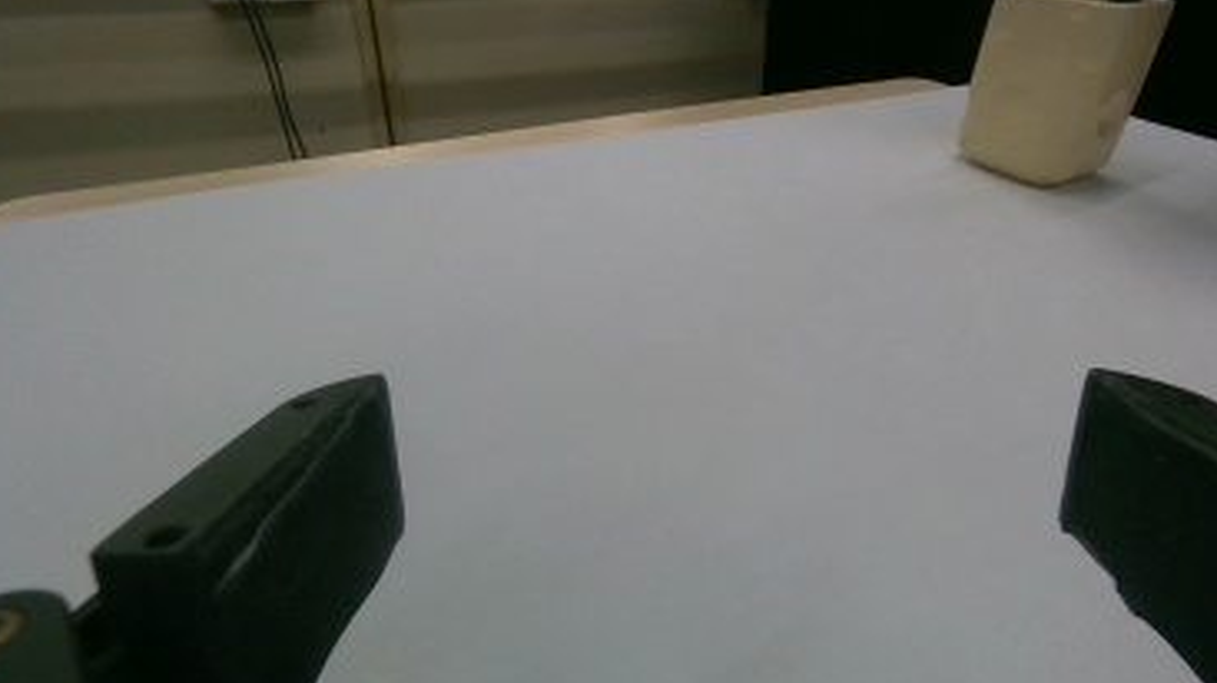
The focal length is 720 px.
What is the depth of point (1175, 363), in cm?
30.2
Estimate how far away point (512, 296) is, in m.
0.316
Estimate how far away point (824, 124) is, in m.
0.550
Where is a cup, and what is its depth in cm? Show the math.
Pixel: (1072, 41)
Edge pixels: (978, 51), (1132, 102)
Size in the image = sqrt((1132 - 978)^2 + (102 - 51)^2) = 162 px
Physical size ≈ 9.9 cm
Distance = focal length * physical size / size in the image = 720 * 9.9 / 162 = 44.0 cm
